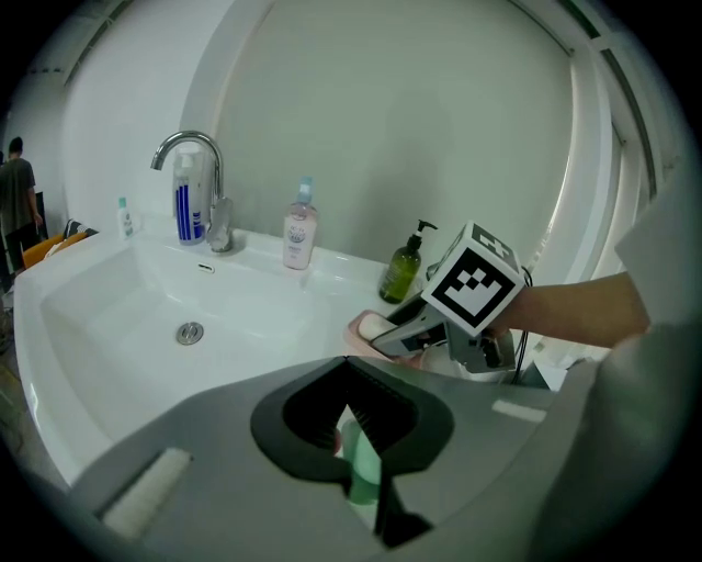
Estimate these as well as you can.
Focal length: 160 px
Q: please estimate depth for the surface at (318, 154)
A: ~44.5 cm.
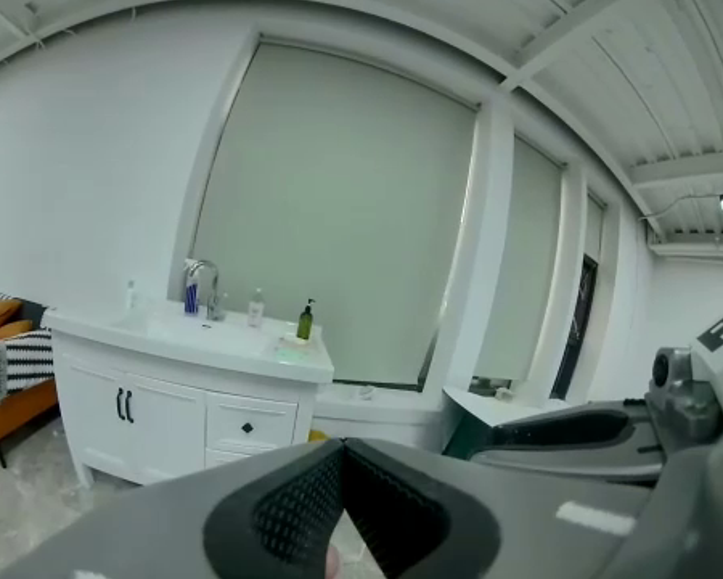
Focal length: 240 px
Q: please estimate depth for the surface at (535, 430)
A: ~12.7 cm.
